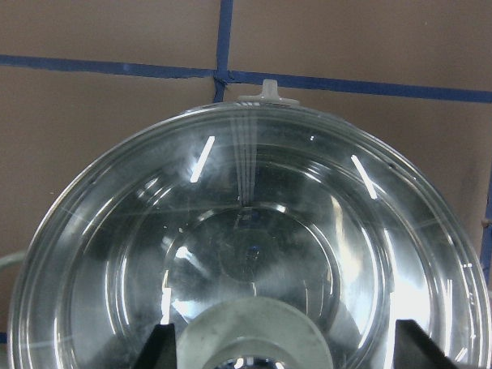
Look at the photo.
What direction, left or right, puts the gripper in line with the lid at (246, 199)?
left
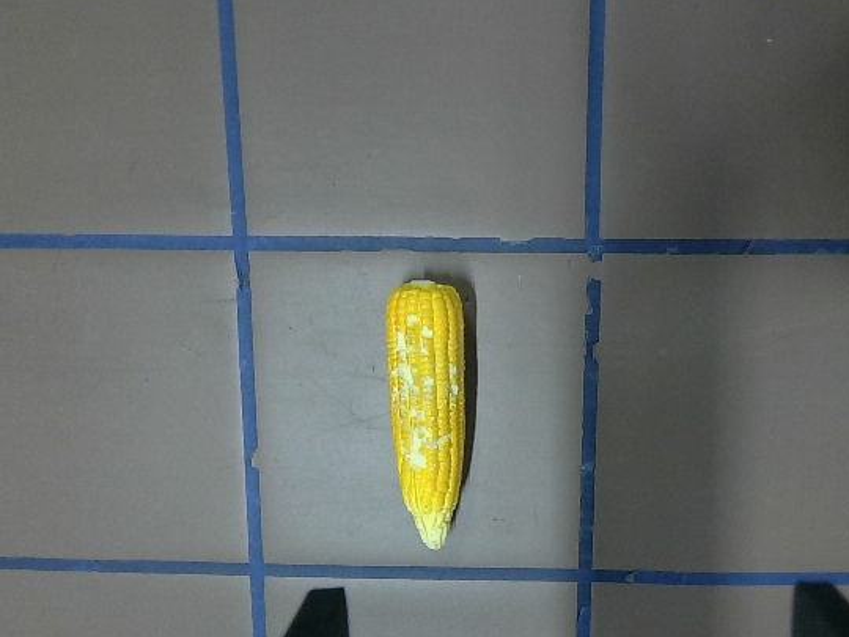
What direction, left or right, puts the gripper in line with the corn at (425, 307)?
left
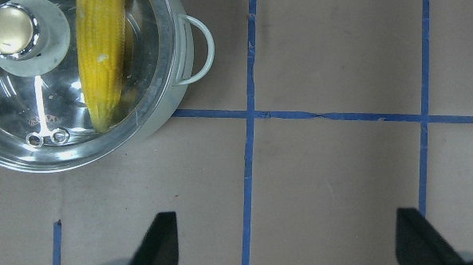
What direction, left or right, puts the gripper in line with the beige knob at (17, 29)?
left
